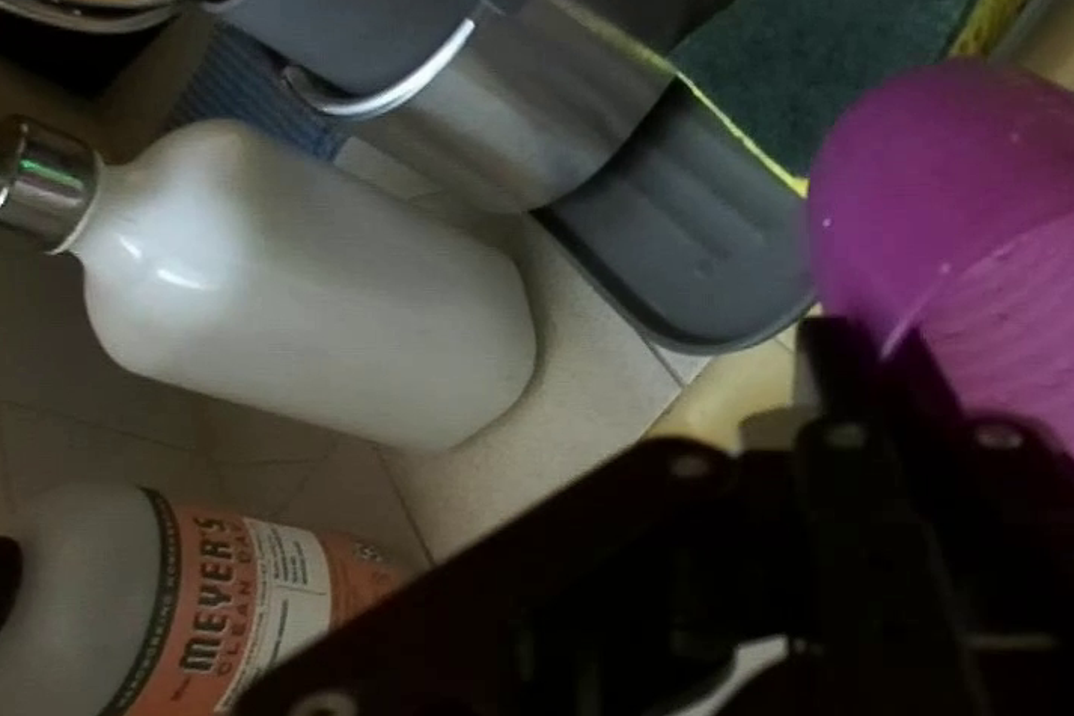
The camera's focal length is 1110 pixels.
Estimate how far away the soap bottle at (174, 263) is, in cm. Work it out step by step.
Actual size ≈ 7.3 cm
Opposite edges: (127, 366), (239, 124)
Apparent size = √((239 - 127)² + (366 - 124)²) = 267 px
Depth = focal length · actual size / apparent size = 1110 · 7.3 / 267 = 30.3 cm
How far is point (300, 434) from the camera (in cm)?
44.6
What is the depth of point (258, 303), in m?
0.298
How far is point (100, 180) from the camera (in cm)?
28.4
